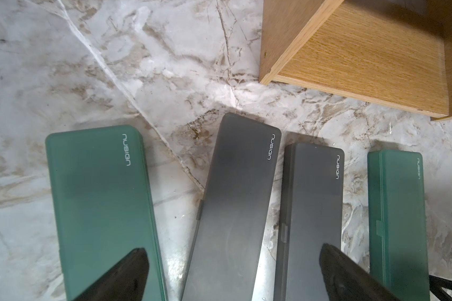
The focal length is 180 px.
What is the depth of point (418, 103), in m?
0.266
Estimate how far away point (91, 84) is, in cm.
18.0
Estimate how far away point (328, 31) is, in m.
0.233
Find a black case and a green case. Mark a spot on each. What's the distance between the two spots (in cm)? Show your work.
Black case: pixel (312, 184), depth ≈ 20.5 cm
Green case: pixel (96, 159), depth ≈ 15.4 cm
Gap across the image ≈ 20.9 cm
Depth gap = 20.5 − 15.4 = 5.1 cm
Straight-line distance = √(gap across the image² + depth gap²) = √(20.9² + 5.1²) = 21.5 cm
